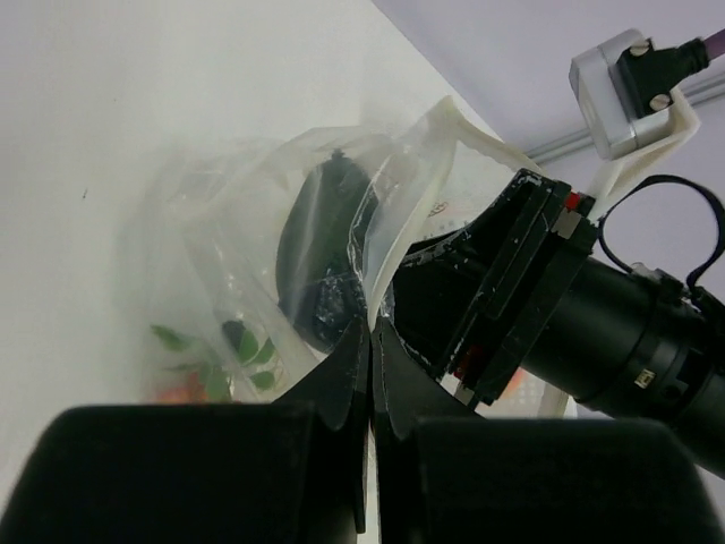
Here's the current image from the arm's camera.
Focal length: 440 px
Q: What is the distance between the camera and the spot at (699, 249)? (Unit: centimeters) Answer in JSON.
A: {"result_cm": 71.5}
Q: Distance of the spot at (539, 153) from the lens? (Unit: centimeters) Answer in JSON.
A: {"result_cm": 94.4}
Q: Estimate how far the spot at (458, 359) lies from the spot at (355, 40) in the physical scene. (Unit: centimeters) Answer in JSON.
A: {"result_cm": 49.2}
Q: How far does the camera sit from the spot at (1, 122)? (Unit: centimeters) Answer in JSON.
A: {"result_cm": 24.7}
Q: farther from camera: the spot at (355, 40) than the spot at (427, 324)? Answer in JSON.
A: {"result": true}
